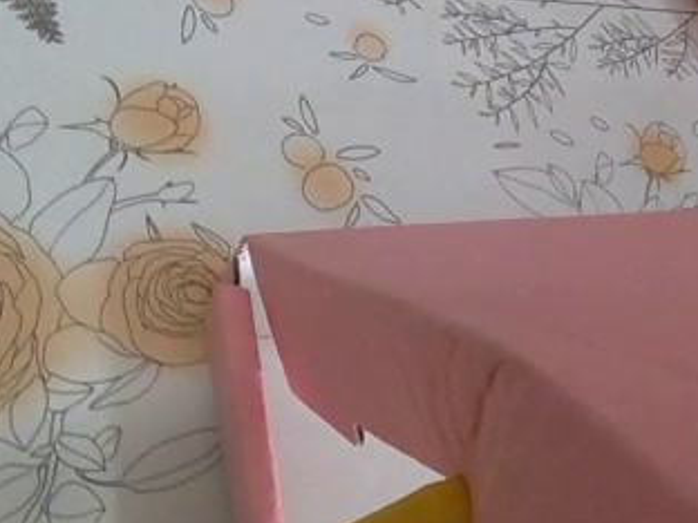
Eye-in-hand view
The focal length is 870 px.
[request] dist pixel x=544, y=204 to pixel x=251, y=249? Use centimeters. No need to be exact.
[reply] 8cm
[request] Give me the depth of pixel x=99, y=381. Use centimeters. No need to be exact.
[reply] 17cm
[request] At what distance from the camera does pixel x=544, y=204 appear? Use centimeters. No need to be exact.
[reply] 22cm
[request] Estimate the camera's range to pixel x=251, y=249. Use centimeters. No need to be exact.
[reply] 17cm
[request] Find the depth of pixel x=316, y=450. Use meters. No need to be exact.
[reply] 0.17m
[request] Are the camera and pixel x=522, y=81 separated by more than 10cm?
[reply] yes
